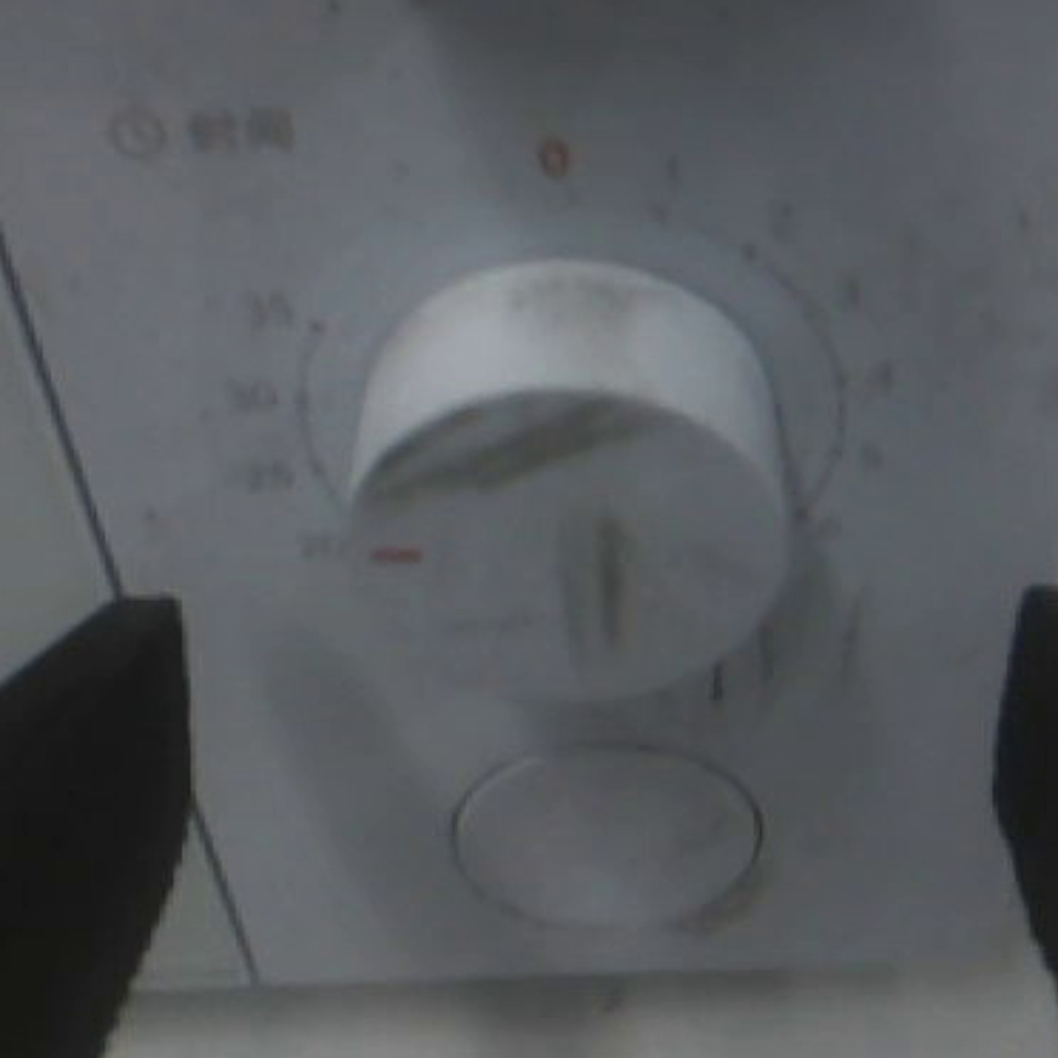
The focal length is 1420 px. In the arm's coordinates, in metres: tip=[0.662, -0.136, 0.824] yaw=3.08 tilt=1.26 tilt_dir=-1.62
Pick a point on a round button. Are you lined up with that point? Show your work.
Round button: pixel (610, 834)
Going straight down, the gripper lands at: (593, 696)
Gap right in the picture: about 0.001 m
Gap up in the picture: about 0.017 m, ignoring height (the point only appears below the landing spot because of the viewpoint)
Picture right, in the arm's axes = (cos(yaw), sin(yaw)) = (cos(3.08), sin(3.08)) = (-0.998, 0.062)
Picture up, in the arm's axes = (-sin(yaw), cos(yaw)) = (-0.062, -0.998)
Move = gap right * picture right + gap up * picture up = 0.001 * (-0.998, 0.062) + 0.017 * (-0.062, -0.998) = (-0.002, -0.017) m
New position = tip + move = (0.662, -0.136) + (-0.002, -0.017) = (0.660, -0.153) m
Distance to move = sqrt((-0.002)^2 + (-0.017)^2) = 0.017 m
Lined up (within 0.02 m)? 0.017 < 0.02, so yes
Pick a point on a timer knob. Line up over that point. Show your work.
Timer knob: pixel (561, 482)
Going straight down, the gripper lands at: (593, 696)
Gap right in the picture: about -0.002 m
Gap up in the picture: about 0.005 m
Picture right, in the arm's axes = (cos(yaw), sin(yaw)) = (cos(3.08), sin(3.08)) = (-0.998, 0.062)
Picture up, in the arm's axes = (-sin(yaw), cos(yaw)) = (-0.062, -0.998)
Move = gap right * picture right + gap up * picture up = -0.002 * (-0.998, 0.062) + 0.005 * (-0.062, -0.998) = (0.002, -0.005) m
New position = tip + move = (0.662, -0.136) + (0.002, -0.005) = (0.664, -0.141) m
Distance to move = sqrt(0.002^2 + (-0.005)^2) = 0.005 m
Lined up before the move (within 0.02 m)? 0.005 < 0.02, so yes
